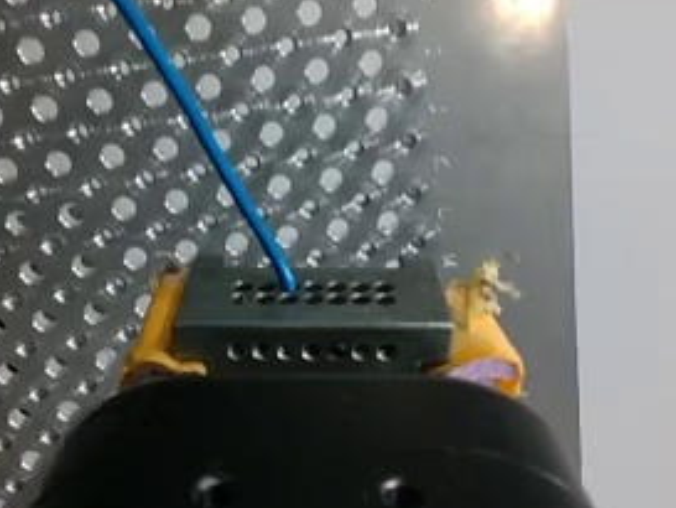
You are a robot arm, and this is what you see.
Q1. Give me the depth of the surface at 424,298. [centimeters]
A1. 11.8 cm

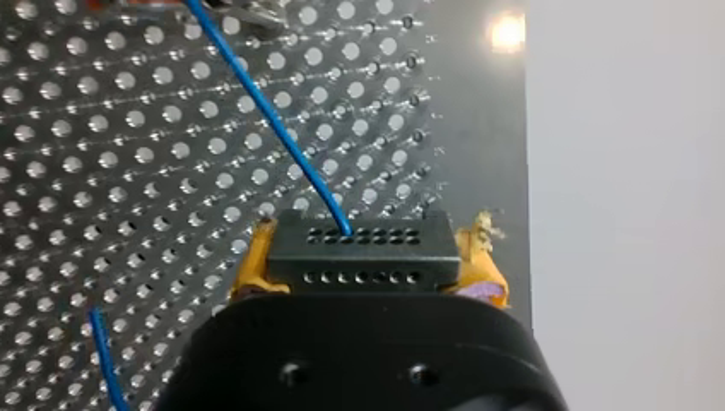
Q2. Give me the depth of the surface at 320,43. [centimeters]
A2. 27.2 cm

